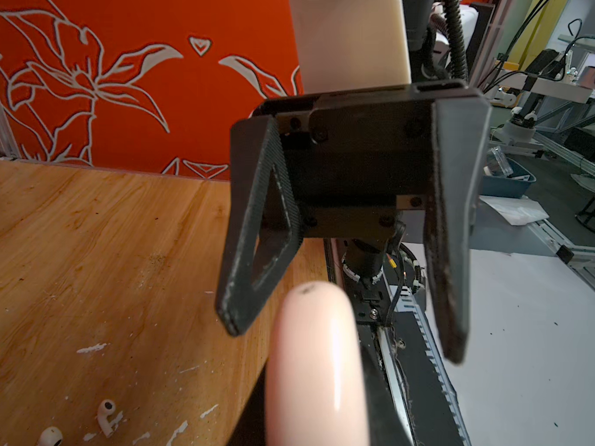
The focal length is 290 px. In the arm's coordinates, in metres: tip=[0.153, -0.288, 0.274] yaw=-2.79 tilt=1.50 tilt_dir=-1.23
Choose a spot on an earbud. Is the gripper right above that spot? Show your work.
Earbud: pixel (106, 407)
Spot straight below the gripper: (314, 362)
Gap right in the image ≈ -0.179 m
Gap up in the image ≈ 0.093 m (measured in the arm's xy plane; from this camera angle, the point appears below the landing spot)
Image right, in the arm's axes = (cos(yaw), sin(yaw)) = (cos(-2.79), sin(-2.79)) = (-0.939, -0.344)
Image up, in the arm's axes = (-sin(yaw), cos(yaw)) = (0.344, -0.939)
Move = gap right × image right + gap up × image up = -0.179 × (-0.939, -0.344) + 0.093 × (0.344, -0.939) = (0.200, -0.026) m
New position = tip + move = (0.153, -0.288) + (0.200, -0.026) = (0.353, -0.314) m
Length of the move = √(0.200² + (-0.026)²) = 0.202 m
Lined up (within 0.02 m)? 0.202 ≥ 0.02, so no
